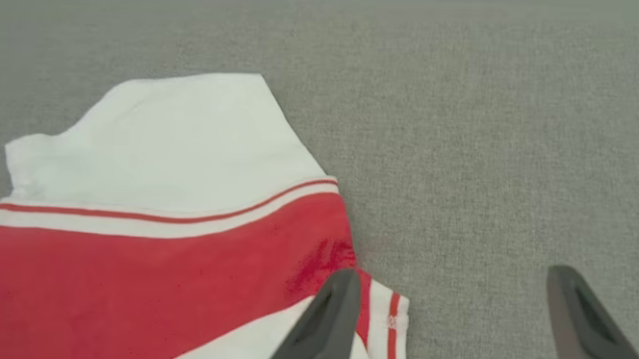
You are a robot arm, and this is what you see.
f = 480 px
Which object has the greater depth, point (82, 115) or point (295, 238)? Point (82, 115).
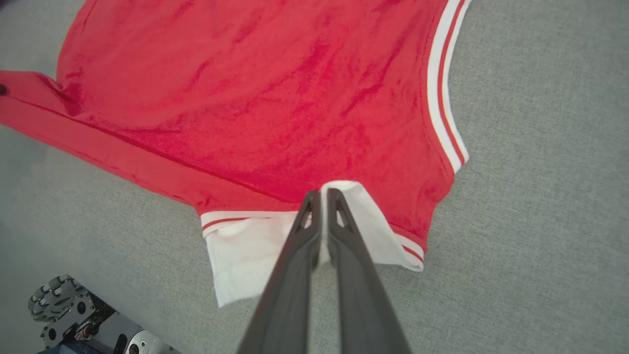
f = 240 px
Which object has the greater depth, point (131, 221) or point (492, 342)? Point (131, 221).
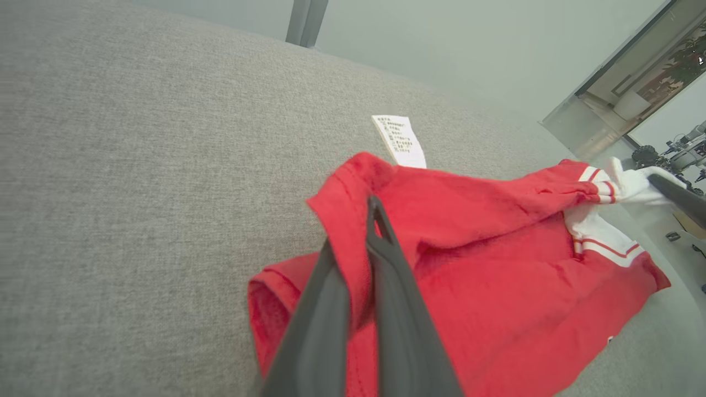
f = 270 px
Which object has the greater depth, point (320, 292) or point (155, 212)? Point (155, 212).
